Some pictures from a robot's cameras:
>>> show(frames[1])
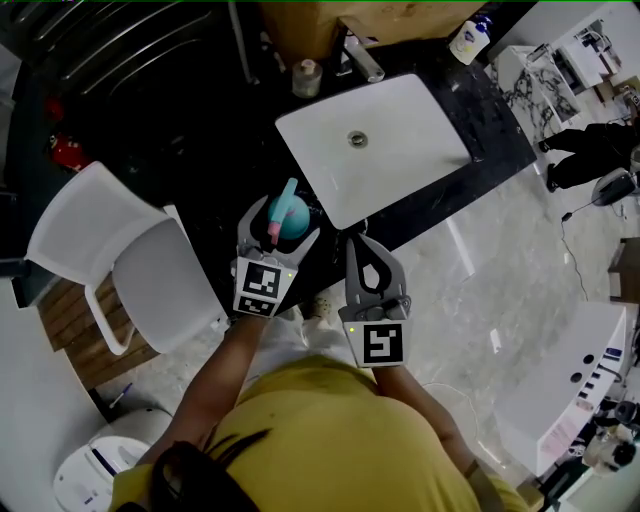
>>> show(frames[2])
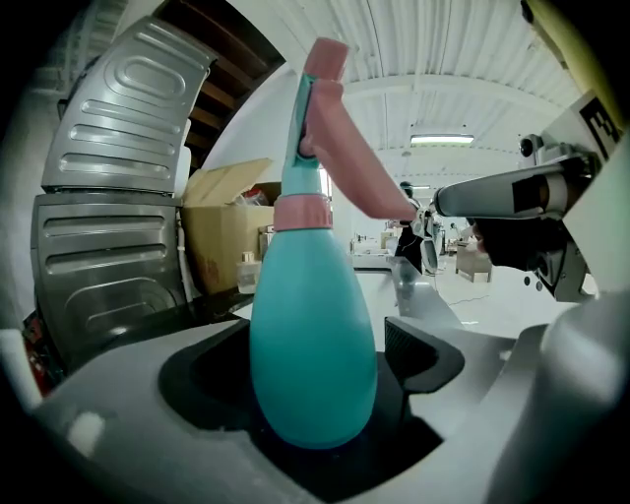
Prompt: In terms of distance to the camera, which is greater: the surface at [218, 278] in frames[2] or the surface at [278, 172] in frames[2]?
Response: the surface at [278, 172] in frames[2]

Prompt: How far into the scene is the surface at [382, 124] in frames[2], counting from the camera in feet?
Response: approximately 7 feet

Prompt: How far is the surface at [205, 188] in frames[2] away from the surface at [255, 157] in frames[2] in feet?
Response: approximately 3 feet

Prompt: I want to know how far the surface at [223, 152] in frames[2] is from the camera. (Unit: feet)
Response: approximately 5 feet

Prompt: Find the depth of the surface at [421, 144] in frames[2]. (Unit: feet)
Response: approximately 8 feet

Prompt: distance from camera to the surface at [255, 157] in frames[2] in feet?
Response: approximately 4 feet

